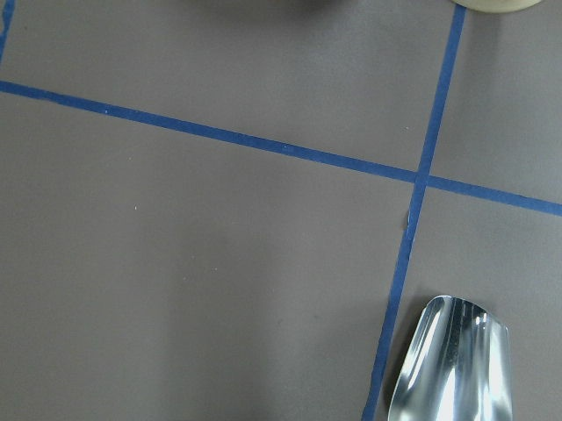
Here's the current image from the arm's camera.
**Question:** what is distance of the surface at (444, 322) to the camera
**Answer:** Around 33.9cm.

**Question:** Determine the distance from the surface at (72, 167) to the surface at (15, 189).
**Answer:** Around 5.6cm.

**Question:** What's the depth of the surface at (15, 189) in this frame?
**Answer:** Around 36.6cm.

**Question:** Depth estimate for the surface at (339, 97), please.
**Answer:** Around 35.9cm.

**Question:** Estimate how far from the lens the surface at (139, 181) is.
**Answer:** Around 36.3cm.

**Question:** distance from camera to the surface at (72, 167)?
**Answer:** Around 36.5cm.

